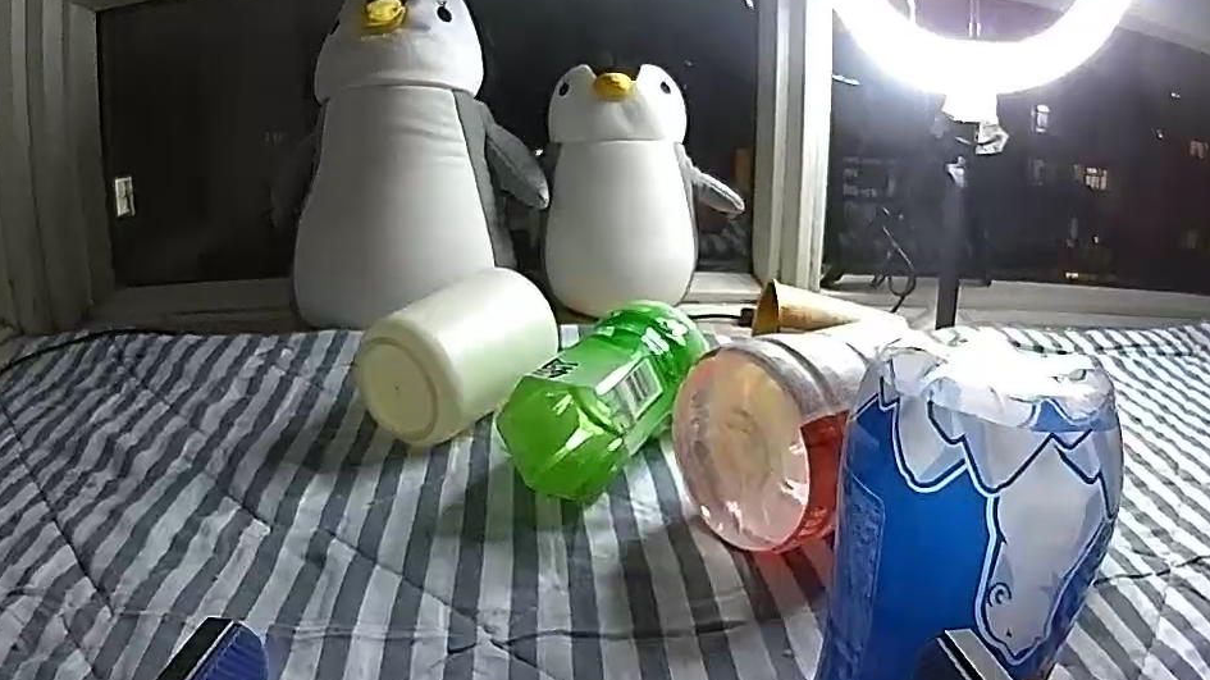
In reality, the green bottle is 2.2 in wide.
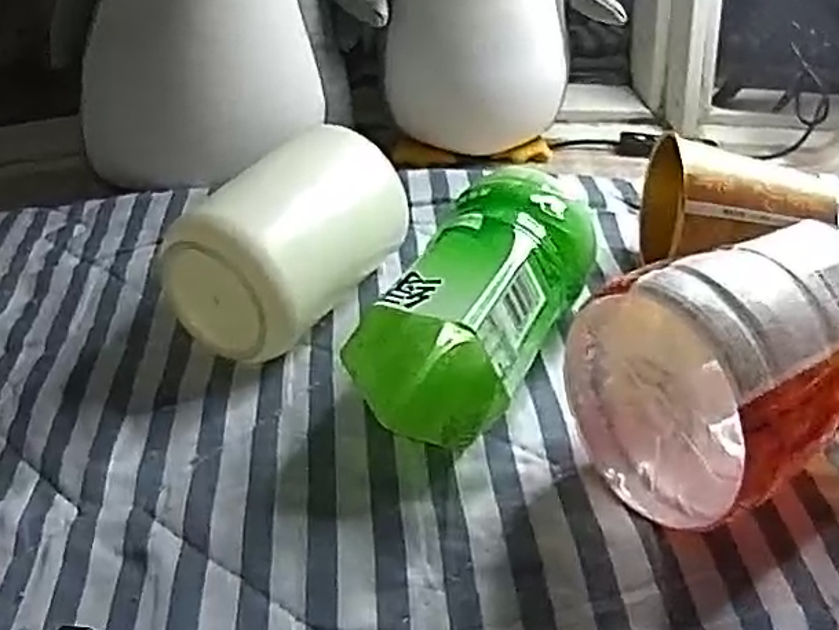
In reality, the white container at (298,226) is 2.7 in wide.
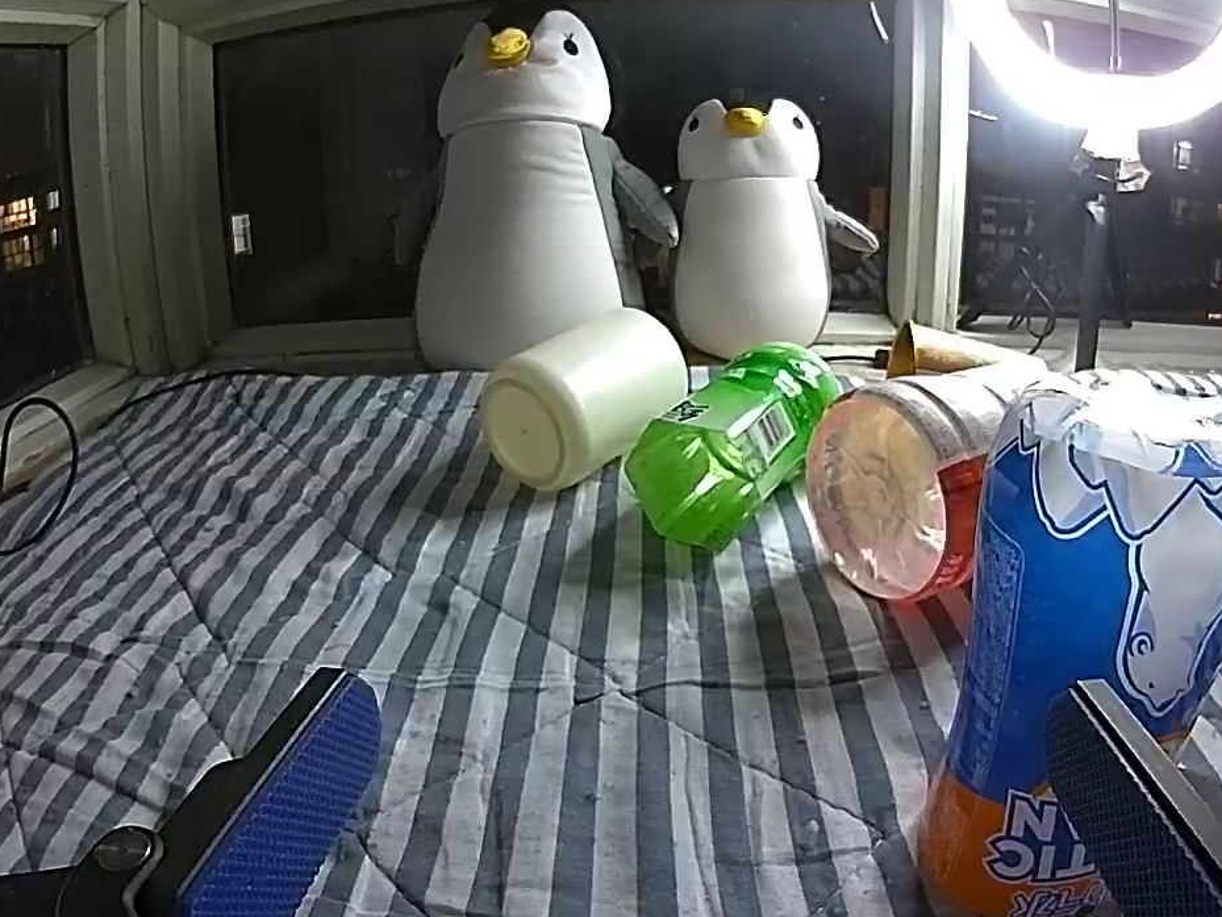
In reality, the white cup at (566,404) is 2.7 in wide.
